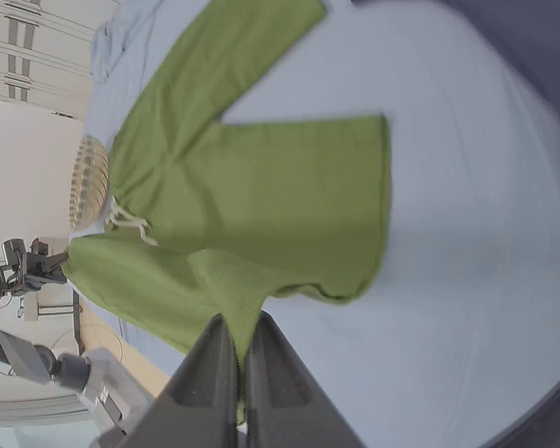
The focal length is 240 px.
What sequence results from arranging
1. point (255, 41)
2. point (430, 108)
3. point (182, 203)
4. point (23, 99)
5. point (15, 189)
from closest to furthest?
point (430, 108) → point (255, 41) → point (182, 203) → point (23, 99) → point (15, 189)

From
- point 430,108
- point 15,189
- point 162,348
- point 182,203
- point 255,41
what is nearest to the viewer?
point 430,108

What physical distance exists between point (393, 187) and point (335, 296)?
0.082 meters

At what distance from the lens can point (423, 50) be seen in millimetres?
137

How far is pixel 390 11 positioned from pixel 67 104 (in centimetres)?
261.3

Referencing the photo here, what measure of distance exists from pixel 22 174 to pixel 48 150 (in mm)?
498

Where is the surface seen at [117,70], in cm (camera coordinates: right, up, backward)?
(-57.9, 55.4, -63.9)

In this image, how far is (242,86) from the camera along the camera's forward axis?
0.237m

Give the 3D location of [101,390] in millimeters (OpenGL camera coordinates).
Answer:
(-342, -361, -362)

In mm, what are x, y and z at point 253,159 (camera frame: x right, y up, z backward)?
(-24, 61, -223)

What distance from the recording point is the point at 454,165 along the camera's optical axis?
13.4cm

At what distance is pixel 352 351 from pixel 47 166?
3885 mm

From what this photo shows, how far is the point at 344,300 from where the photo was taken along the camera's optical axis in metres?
0.165

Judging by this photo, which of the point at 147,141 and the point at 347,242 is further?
the point at 147,141

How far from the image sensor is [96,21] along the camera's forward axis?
0.835 meters

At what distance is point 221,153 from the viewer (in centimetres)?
25.0

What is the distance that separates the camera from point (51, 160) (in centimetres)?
230.2

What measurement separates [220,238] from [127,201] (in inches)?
10.49

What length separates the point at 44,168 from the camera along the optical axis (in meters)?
2.233

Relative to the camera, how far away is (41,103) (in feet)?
4.465

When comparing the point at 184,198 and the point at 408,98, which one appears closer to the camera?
the point at 408,98

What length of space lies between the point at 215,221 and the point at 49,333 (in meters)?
3.882

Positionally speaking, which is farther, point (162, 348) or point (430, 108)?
point (162, 348)
